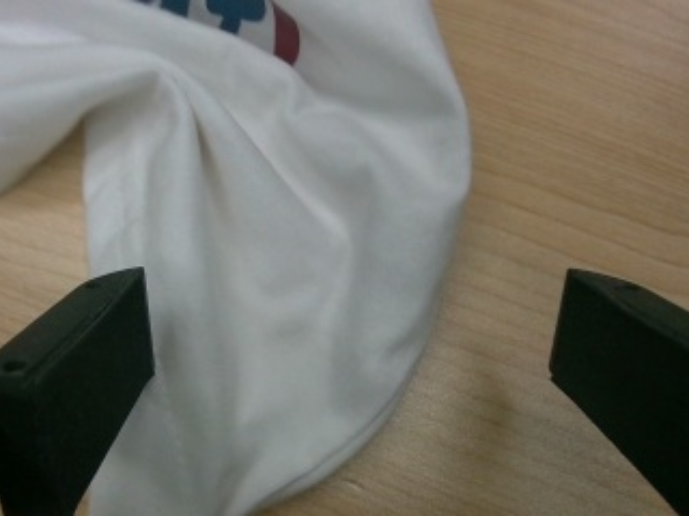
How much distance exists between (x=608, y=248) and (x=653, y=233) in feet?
0.050

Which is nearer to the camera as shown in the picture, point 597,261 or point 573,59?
point 597,261

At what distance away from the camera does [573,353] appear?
89 millimetres

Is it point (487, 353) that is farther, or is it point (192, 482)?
point (487, 353)

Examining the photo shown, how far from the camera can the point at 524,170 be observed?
144mm

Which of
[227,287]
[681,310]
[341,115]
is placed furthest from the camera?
[341,115]

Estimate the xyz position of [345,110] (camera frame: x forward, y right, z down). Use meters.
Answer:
(0.129, 0.000, -0.041)

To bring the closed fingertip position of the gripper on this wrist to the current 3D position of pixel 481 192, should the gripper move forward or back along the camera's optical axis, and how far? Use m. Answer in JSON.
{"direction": "forward", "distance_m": 0.027}

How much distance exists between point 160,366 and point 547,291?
0.099 m

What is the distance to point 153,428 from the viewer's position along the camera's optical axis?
0.088 m

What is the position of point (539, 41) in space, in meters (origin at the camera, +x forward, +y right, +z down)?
(0.166, 0.067, -0.074)

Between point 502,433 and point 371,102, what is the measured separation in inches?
3.69

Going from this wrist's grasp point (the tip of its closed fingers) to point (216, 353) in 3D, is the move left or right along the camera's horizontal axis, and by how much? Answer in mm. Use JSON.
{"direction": "left", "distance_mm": 27}

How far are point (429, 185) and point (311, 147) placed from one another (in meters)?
0.031

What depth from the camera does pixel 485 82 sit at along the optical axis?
0.513 ft

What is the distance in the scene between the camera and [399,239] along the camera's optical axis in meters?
0.121

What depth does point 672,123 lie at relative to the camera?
0.156m

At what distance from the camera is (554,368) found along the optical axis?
0.094 m

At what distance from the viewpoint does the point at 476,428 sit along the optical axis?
11.3cm

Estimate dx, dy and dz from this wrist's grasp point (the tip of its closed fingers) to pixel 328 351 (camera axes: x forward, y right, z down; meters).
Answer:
(0.001, -0.004, 0.014)

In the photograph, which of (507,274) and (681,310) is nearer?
(681,310)

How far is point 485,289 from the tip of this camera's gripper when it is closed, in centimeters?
4.0

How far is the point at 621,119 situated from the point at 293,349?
0.127m

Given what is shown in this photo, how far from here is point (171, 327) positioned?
9.5 cm

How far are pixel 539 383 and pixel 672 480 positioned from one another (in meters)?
0.048

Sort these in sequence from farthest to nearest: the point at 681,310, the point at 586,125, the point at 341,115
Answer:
the point at 586,125
the point at 341,115
the point at 681,310

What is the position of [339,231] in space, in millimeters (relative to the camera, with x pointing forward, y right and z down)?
(112, -2, -6)
